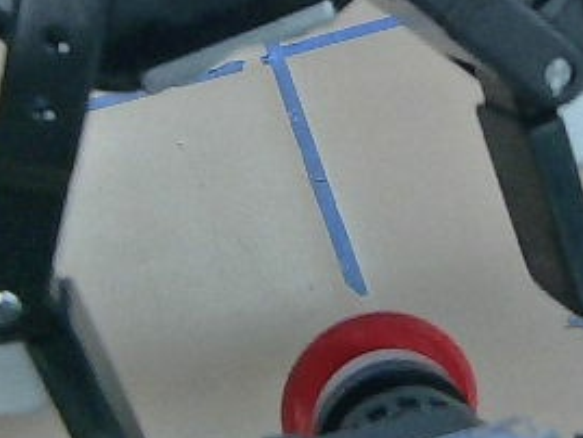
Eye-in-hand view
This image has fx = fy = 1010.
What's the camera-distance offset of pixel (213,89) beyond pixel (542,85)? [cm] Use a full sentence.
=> Measured from the camera, pixel (213,89) sits behind pixel (542,85) by 48.4cm.
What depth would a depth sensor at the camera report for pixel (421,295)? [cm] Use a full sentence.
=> Relative to the camera, pixel (421,295) sits at a depth of 55.4cm.
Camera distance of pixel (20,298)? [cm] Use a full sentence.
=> Looking through the camera, pixel (20,298) is about 15.7cm away.
